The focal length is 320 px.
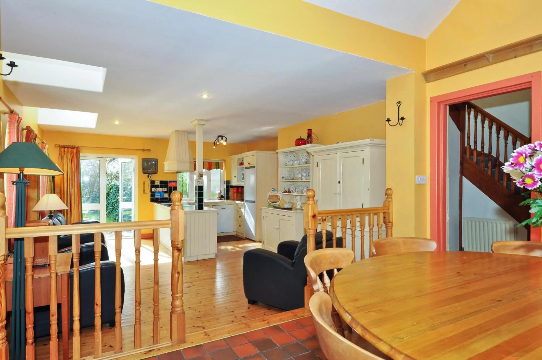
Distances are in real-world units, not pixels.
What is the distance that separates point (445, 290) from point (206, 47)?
8.14 feet

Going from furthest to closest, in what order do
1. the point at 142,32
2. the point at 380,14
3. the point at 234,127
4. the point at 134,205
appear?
the point at 134,205
the point at 234,127
the point at 380,14
the point at 142,32

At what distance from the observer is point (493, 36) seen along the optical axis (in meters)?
2.79

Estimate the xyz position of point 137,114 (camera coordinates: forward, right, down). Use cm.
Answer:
(519, -219, -108)

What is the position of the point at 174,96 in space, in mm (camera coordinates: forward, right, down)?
(4145, -1270, -1104)

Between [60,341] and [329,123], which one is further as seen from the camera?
[329,123]

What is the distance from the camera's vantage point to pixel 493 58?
110 inches

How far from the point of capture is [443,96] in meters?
3.20

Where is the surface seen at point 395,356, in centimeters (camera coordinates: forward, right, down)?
(78, 31, 44)

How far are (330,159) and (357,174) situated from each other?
23.7 inches

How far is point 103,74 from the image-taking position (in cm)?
352

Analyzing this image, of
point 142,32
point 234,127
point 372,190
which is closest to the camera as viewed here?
point 142,32

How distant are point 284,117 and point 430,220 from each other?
121 inches

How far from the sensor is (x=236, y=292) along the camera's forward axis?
12.5 feet

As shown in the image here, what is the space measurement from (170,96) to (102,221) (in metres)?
4.40

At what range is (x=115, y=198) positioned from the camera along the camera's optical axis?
742cm

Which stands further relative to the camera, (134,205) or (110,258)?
(134,205)

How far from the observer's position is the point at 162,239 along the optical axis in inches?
258

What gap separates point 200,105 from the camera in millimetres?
4648

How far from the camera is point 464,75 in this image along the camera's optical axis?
9.98 feet

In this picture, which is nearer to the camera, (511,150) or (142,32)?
(142,32)

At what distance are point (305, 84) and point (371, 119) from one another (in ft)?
4.54

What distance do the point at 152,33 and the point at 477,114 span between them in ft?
14.4
